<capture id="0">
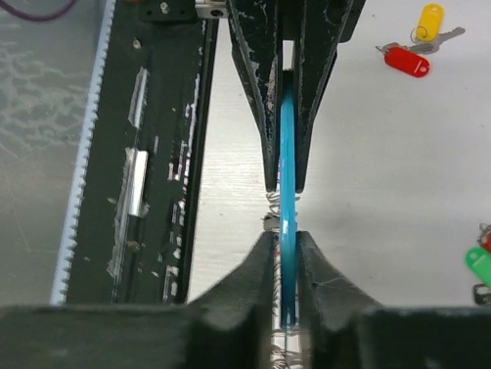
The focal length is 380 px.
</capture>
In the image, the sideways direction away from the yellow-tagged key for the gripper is left.
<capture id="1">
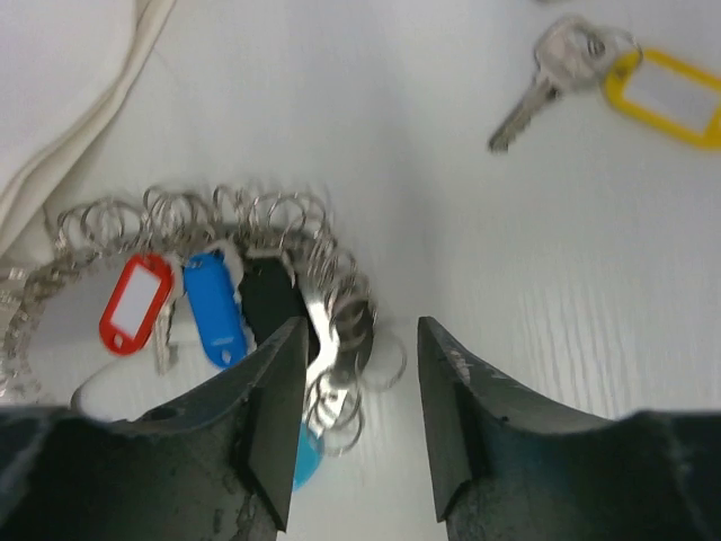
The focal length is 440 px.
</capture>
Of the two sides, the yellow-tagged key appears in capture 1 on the right.
